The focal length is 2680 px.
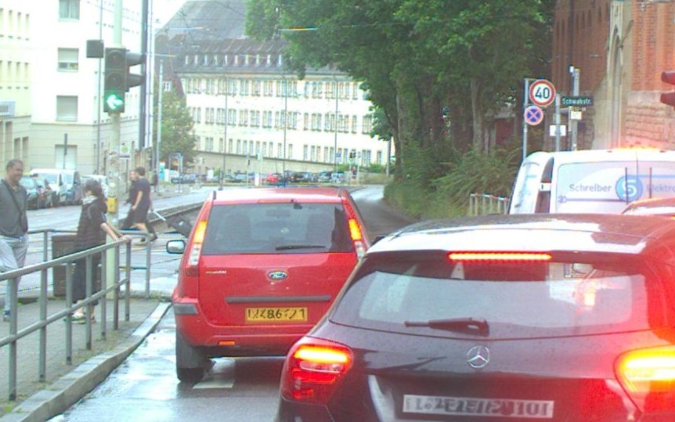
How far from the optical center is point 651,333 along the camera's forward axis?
901cm

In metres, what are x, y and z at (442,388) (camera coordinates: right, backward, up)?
(0.36, -9.14, -0.60)

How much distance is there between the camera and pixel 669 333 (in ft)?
29.5

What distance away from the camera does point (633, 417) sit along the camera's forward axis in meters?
8.93

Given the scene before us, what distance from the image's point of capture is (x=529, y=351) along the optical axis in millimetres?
9071

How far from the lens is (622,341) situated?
8.98 m

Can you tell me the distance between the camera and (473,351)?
912 cm

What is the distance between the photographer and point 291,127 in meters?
9.41

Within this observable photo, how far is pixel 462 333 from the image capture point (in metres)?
9.10

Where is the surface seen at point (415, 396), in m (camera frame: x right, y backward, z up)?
(0.26, -8.93, -0.61)

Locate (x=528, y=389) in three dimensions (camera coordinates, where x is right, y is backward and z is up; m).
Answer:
(0.65, -9.05, -0.60)

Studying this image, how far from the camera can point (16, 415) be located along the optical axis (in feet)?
55.5
